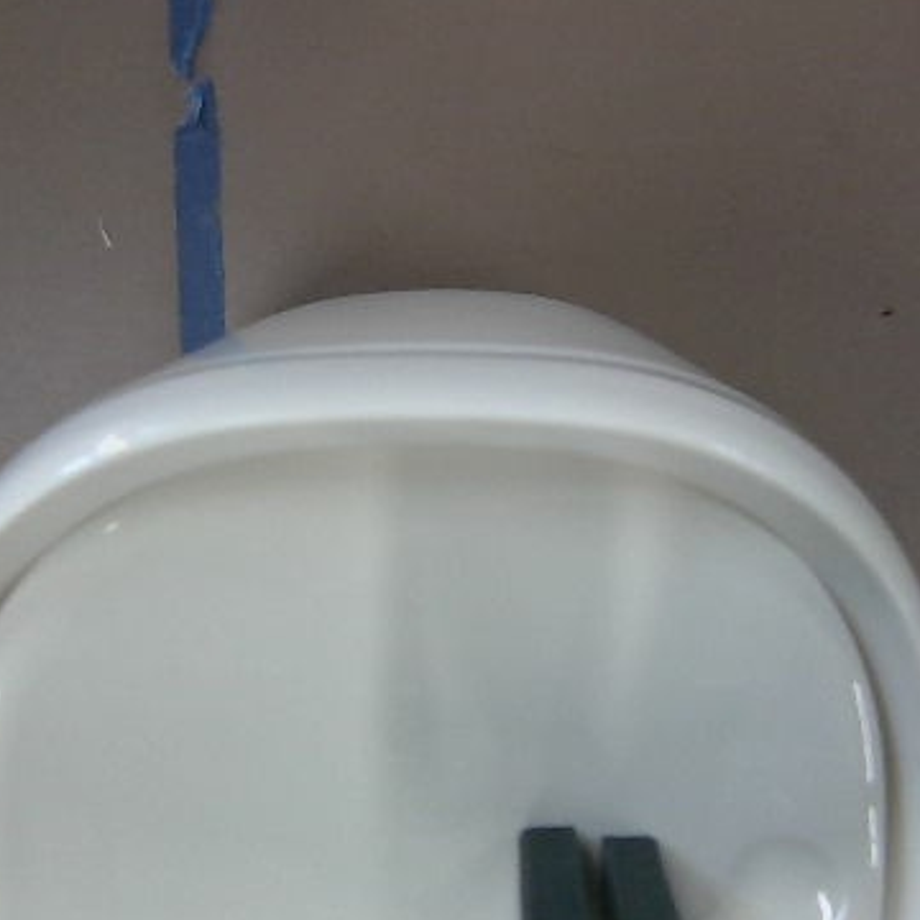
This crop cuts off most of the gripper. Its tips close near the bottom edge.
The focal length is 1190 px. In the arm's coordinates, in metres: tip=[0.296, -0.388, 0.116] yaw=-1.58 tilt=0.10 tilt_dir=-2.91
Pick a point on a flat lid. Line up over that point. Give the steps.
Flat lid: at (417, 632)
Going straight down, the gripper lands at: (534, 611)
Gap right in the image ≈ -0.020 m
Gap up in the image ≈ 0.041 m
Image right, in the arm's axes = (cos(yaw), sin(yaw)) = (cos(-1.58), sin(-1.58)) = (-0.009, -1.000)
Image up, in the arm's axes = (-sin(yaw), cos(yaw)) = (1.000, -0.009)
Move = gap right × image right + gap up × image up = -0.020 × (-0.009, -1.000) + 0.041 × (1.000, -0.009) = (0.041, 0.020) m
Goal = tip + move = (0.296, -0.388) + (0.041, 0.020) = (0.337, -0.368) m
Length of the move = √(0.041² + 0.020²) = 0.046 m
Already lined up (within 0.02 m)? 0.046 ≥ 0.02, so no
